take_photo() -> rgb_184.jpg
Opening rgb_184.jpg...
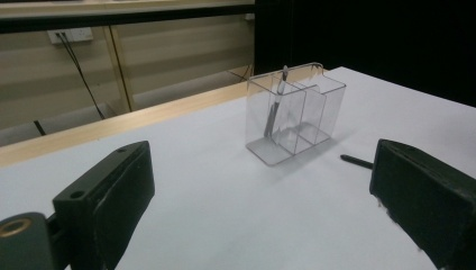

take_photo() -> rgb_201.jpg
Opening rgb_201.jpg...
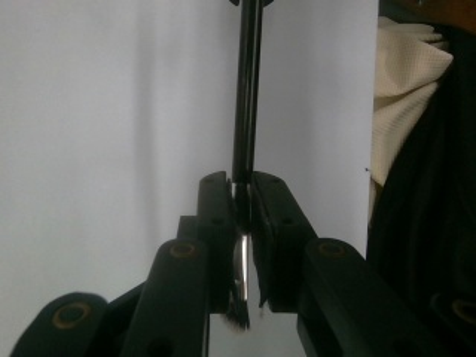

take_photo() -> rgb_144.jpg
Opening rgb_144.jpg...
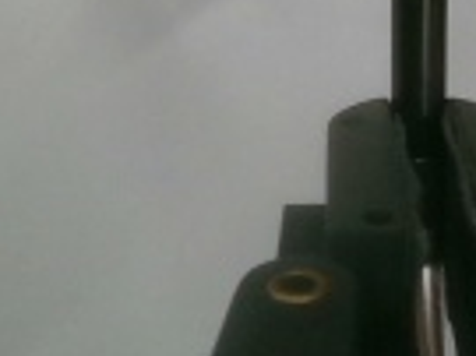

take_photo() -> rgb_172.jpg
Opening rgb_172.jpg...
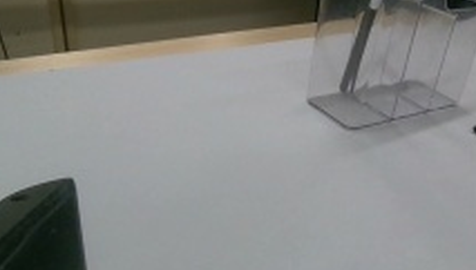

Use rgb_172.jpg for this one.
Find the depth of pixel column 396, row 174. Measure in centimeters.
Roughly 30.9 cm.
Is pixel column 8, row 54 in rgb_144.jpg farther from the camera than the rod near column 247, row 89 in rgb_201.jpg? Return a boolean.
True
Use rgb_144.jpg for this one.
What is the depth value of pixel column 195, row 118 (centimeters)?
Roughly 20.6 cm.
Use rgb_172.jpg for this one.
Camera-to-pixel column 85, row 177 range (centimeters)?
Roughly 28.6 cm.
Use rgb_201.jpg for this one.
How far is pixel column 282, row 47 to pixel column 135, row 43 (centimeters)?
Roughly 7.8 cm.
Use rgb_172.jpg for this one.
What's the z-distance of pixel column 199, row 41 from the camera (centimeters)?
Roughly 57.4 cm.
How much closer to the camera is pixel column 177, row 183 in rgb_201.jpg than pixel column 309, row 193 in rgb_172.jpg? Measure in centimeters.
12.7 cm.
